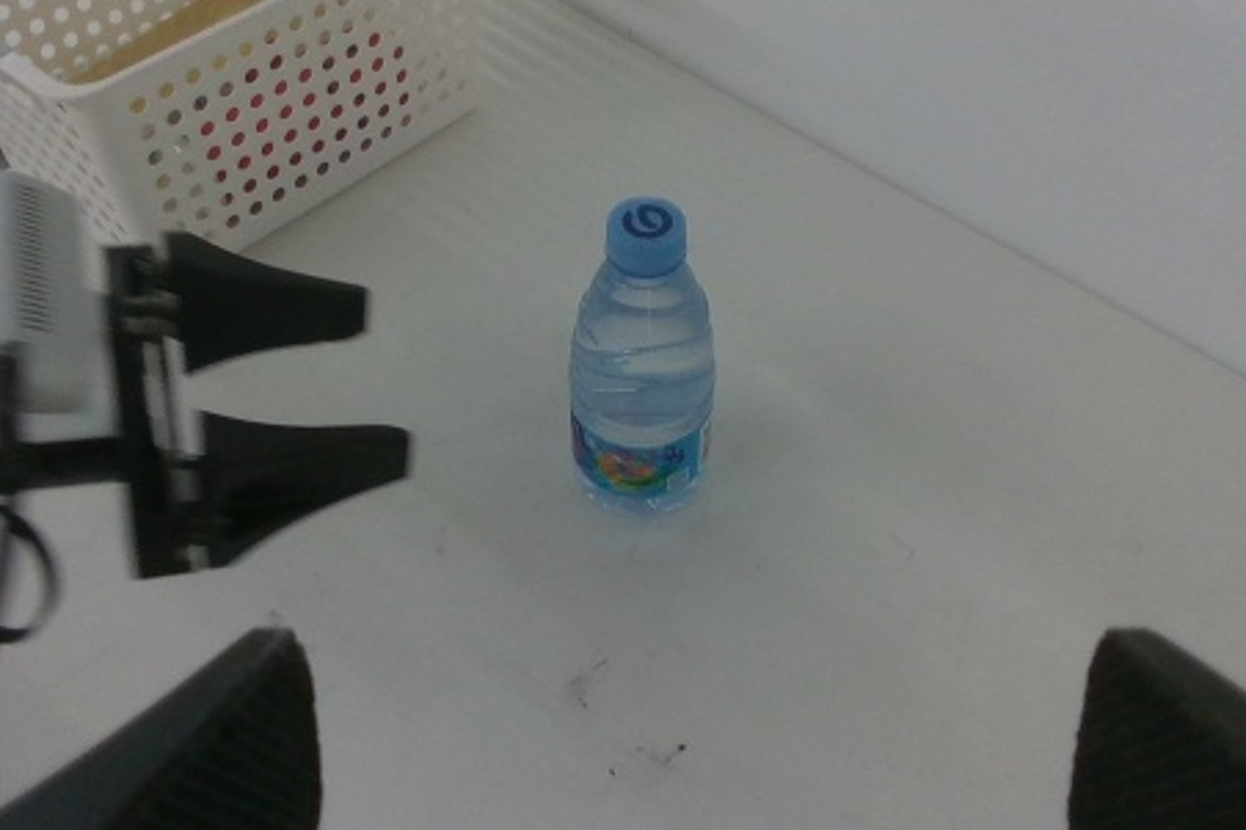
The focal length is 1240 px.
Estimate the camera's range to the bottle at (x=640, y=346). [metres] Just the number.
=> 0.499
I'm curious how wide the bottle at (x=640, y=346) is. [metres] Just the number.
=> 0.058
